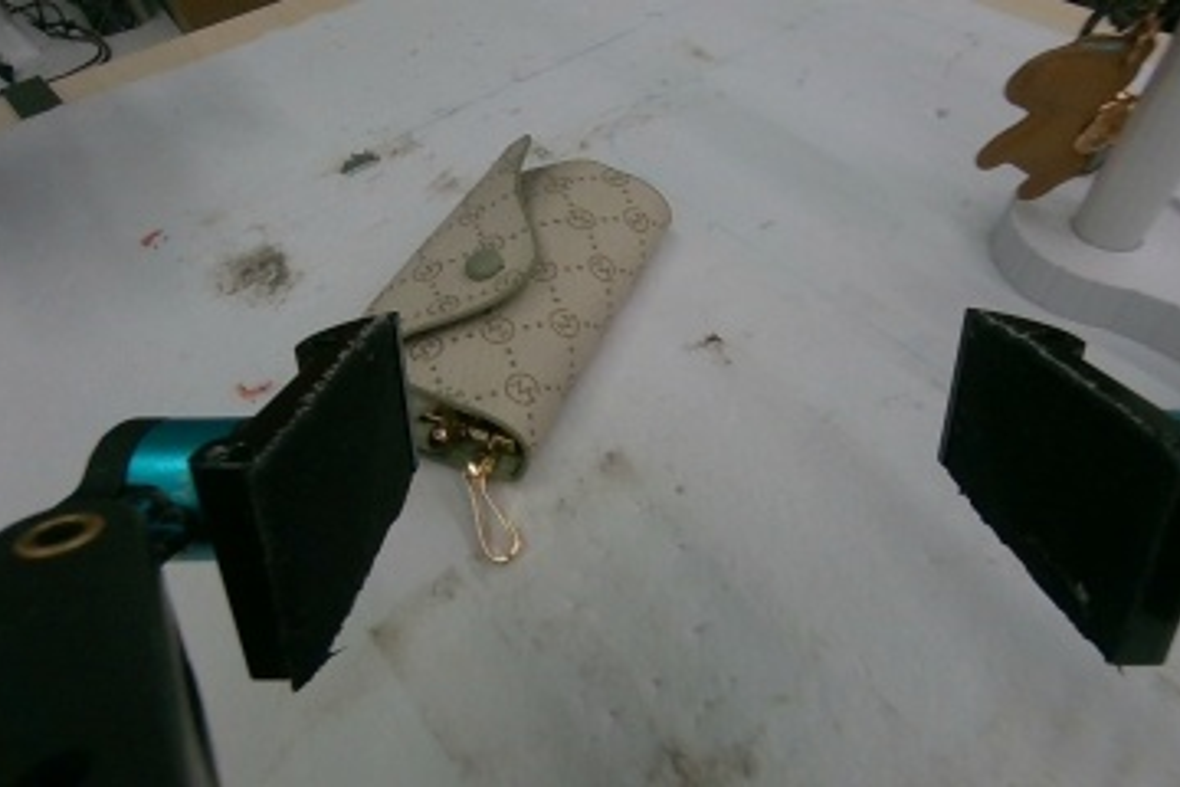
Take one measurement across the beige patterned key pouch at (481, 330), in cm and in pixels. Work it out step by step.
True size: about 5.8 cm
Opposite edges: (389, 288), (579, 376)
Size in the image = sqrt((579 - 389)^2 + (376 - 288)^2) = 209 px
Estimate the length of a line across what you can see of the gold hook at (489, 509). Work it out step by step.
True size: about 2.6 cm
Opposite edges: (472, 461), (507, 559)
Size in the image = sqrt((507 - 472)^2 + (559 - 461)^2) = 104 px
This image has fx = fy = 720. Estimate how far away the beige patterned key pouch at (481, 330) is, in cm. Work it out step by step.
Distance from the camera = focal length * true size / size in the image = 720 * 5.8 / 209 = 20.0 cm
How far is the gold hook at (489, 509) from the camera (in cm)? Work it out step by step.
Distance from the camera = focal length * true size / size in the image = 720 * 2.6 / 104 = 18.0 cm
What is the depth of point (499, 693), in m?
0.153
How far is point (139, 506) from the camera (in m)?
0.075
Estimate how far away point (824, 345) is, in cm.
20.9
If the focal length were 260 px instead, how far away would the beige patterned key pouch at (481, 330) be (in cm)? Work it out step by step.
Distance from the camera = focal length * true size / size in the image = 260 * 5.8 / 209 = 7.2 cm
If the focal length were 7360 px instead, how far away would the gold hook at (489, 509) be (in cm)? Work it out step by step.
Distance from the camera = focal length * true size / size in the image = 7360 * 2.6 / 104 = 184.0 cm
